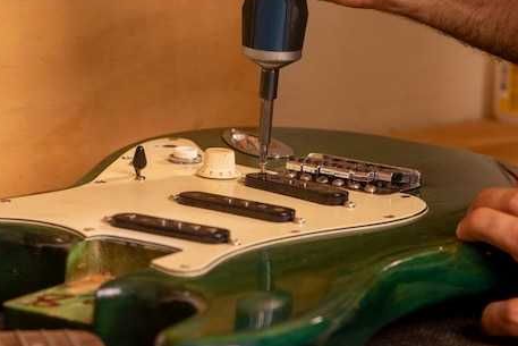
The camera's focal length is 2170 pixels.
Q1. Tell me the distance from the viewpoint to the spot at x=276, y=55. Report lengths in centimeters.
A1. ~119.3 centimeters

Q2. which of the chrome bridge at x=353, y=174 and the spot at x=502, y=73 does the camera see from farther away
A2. the spot at x=502, y=73

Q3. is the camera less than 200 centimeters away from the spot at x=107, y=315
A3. yes

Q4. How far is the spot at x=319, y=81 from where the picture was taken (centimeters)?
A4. ~162.9 centimeters

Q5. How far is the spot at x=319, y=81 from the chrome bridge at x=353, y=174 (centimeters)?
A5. ~42.1 centimeters

